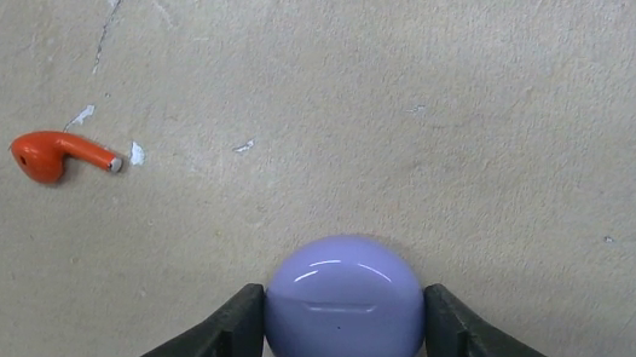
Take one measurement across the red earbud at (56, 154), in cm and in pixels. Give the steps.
True span ≈ 2.5 cm
Opposite edges: (17, 162), (100, 147)
Span in pixels = √((100 - 17)² + (162 - 147)²) = 84 px
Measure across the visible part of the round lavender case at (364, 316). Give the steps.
True span ≈ 4.4 cm
Opposite edges: (265, 316), (422, 316)
Span in pixels = 422 - 265 = 157 px
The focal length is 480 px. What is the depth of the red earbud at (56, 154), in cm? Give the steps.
Depth = focal length · true span / span in pixels = 480 · 2.5 / 84 = 14.3 cm
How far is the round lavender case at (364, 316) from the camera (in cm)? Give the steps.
Depth = focal length · true span / span in pixels = 480 · 4.4 / 157 = 13.5 cm
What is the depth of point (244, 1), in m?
0.146
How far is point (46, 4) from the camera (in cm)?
15.1
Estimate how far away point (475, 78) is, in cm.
14.3
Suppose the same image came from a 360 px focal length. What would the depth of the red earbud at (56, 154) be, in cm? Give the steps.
Depth = focal length · true span / span in pixels = 360 · 2.5 / 84 = 10.7 cm
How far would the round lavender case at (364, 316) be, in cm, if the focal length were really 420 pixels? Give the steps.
Depth = focal length · true span / span in pixels = 420 · 4.4 / 157 = 11.8 cm
